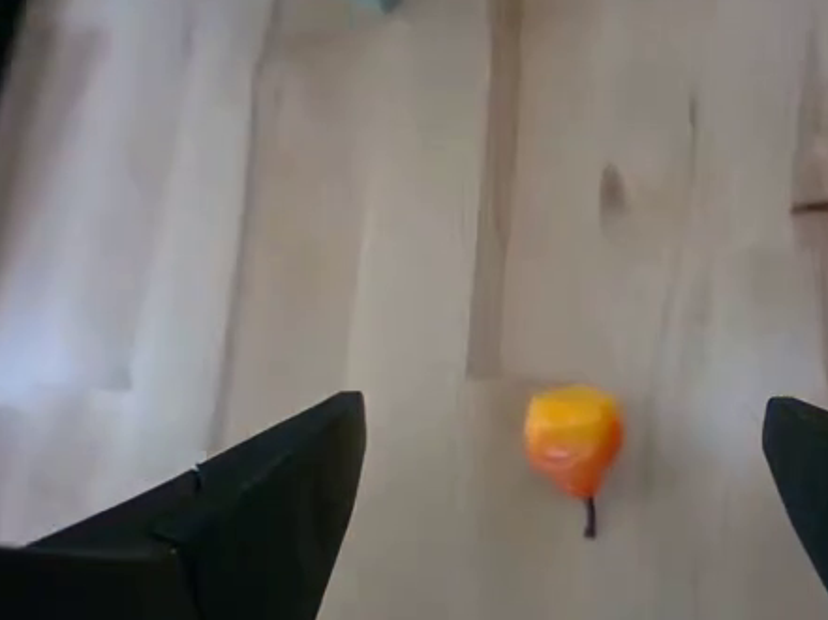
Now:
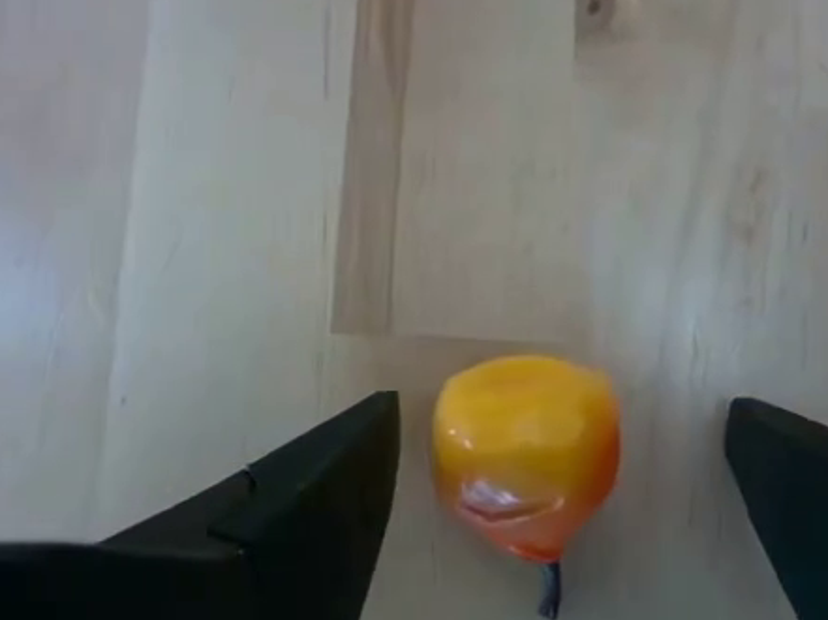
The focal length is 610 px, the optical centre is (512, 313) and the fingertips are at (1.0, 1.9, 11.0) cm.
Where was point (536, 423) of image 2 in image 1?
[579, 415]
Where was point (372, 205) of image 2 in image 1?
[489, 307]
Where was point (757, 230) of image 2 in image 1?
[707, 317]
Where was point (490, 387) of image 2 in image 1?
[557, 400]
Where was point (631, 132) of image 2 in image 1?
[633, 263]
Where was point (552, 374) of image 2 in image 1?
[587, 393]
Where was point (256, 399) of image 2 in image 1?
[423, 416]
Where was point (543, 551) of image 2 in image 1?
[584, 488]
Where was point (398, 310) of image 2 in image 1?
[504, 364]
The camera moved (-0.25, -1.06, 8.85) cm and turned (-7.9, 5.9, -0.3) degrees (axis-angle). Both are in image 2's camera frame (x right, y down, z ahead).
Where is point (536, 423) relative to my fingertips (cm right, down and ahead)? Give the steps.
Same point in image 1: (579, 415)
Lens distortion: small
Without the rotation = (579, 415) rotated by (7.9, -5.9, 0.3) degrees = (515, 330)
Parallax in y = 330 - 423 = -93 px
Pixels from centre = 330 - 313 = 17 px
Depth = (focal length * move down - pixels from centre * move ahead) / parallax = (610 * (-1.06) - 17 * 8.85) / (-93) = (-646.6 - 150.45) / (-93) = -797.05 / (-93) = 8.6 cm
Right of the camera = (x - centre x) * depth / focal length = (536 - 512) * 8.6 / 610 = 0.3 cm
Down from the camera = (y - centre y) * depth / focal length = (423 - 313) * 8.6 / 610 = 1.6 cm
Offset = (right, down, depth) - fingertips = (0.3, 1.6, 8.6) - (1.0, 1.9, 11.0) = (-0.7, -0.3, -2.4) cm
Between the fingers? maybe
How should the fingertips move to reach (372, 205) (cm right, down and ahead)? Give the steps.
Same point in image 1: (489, 307)
Lens distortion: small
Without the rotation = (489, 307) rotated by (7.9, -5.9, 0.3) degrees = (425, 221)
Parallax in x = 425 - 372 = 53 px
Pixels from centre = 425 - 512 = -87 px
Depth = (focal length * move right - pixels from centre * move ahead) / parallax = (610 * (-0.25) - (-87) * 8.85) / 53 = (-152.5 - (-769.95)) / 53 = 617.45 / 53 = 11.7 cm
Right of the camera = (x - centre x) * depth / focal length = (372 - 512) * 11.7 / 610 = -2.7 cm
Down from the camera = (y - centre y) * depth / focal length = (205 - 313) * 11.7 / 610 = -2.1 cm
Offset = (right, down, depth) - fingertips = (-2.7, -2.1, 11.7) - (1.0, 1.9, 11.0) = (-3.7, -4.0, 0.7) cm
Between the fingers? no
